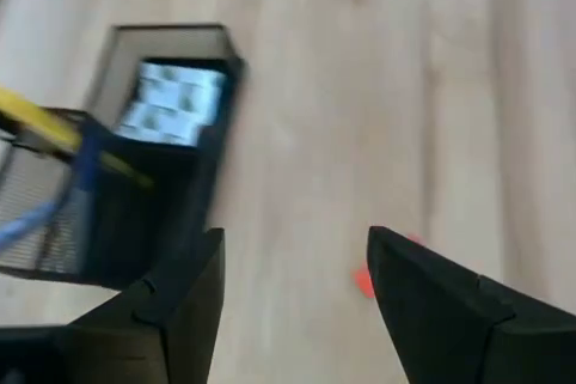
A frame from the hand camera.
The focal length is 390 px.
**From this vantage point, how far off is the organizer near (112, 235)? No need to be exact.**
285 millimeters

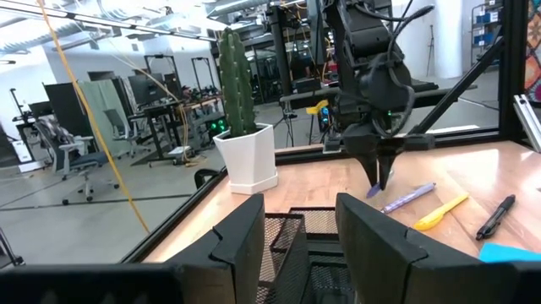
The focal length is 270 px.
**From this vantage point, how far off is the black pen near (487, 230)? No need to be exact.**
357 millimeters

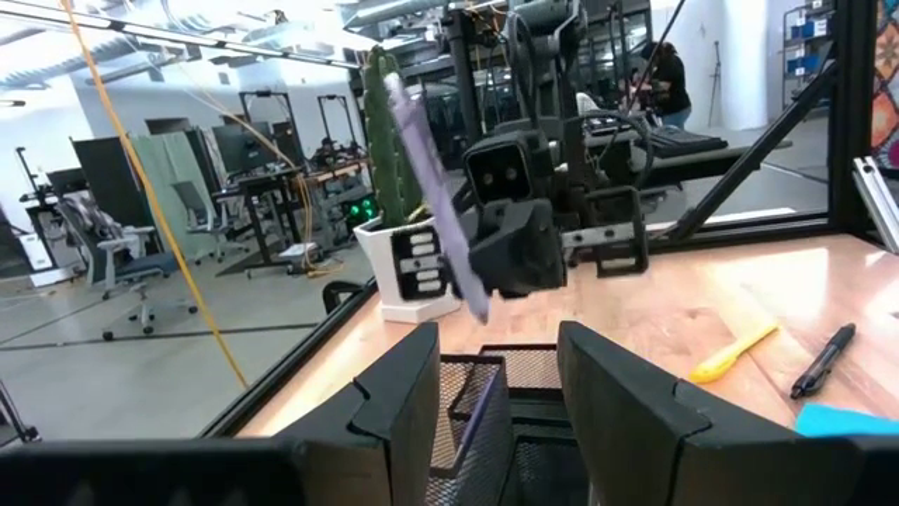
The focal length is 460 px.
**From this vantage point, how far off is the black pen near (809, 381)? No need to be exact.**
358 millimeters

